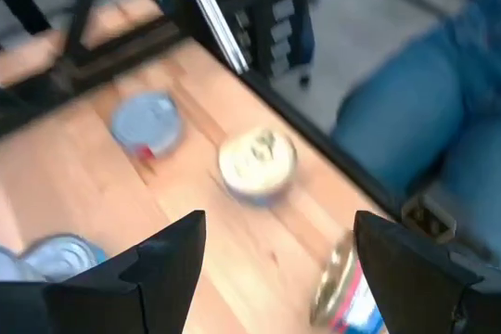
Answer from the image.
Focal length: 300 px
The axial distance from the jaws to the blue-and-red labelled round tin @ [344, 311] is 2.8 inches.
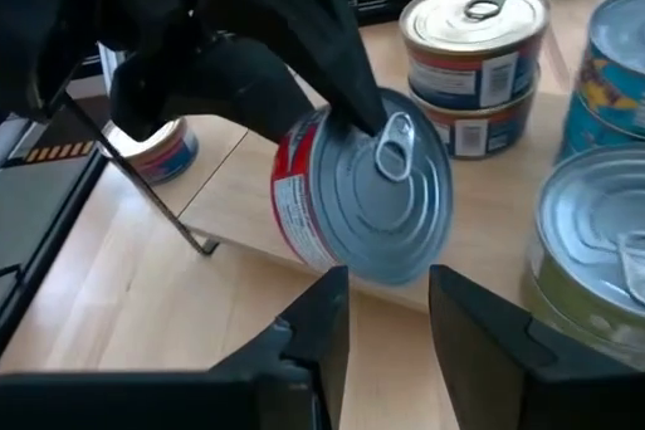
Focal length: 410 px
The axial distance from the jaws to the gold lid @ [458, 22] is 6.4 inches.
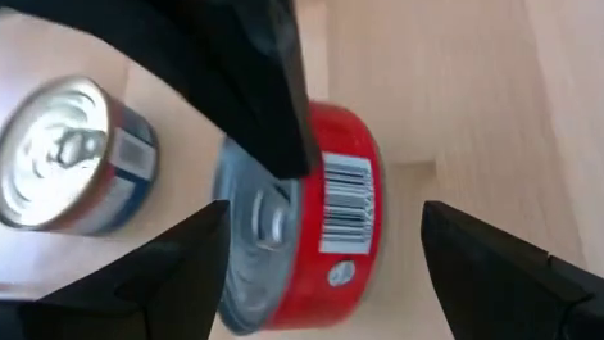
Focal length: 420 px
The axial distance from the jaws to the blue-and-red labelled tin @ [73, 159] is 3.9 inches.
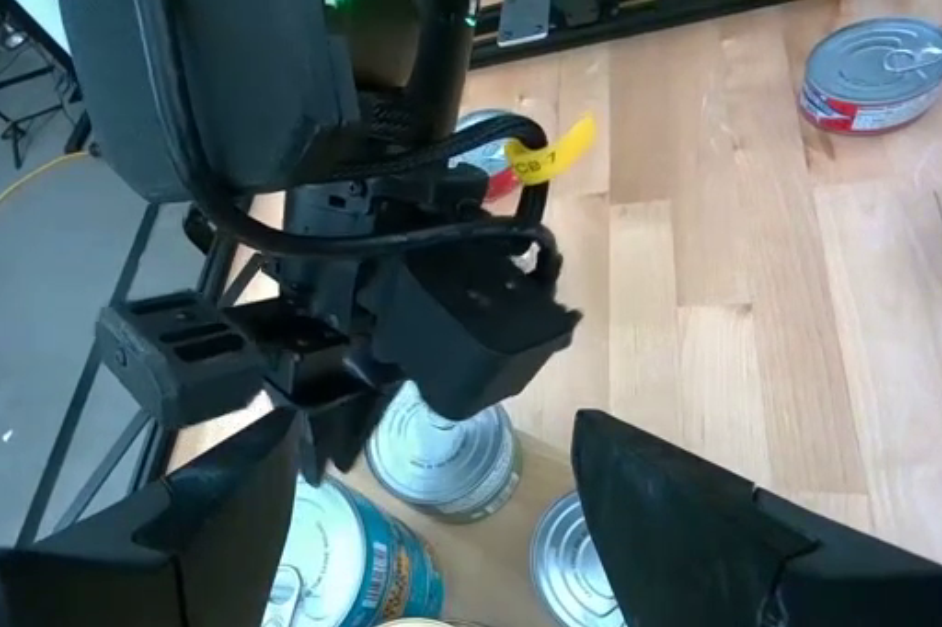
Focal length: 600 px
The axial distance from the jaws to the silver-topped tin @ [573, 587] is 5.9 inches.
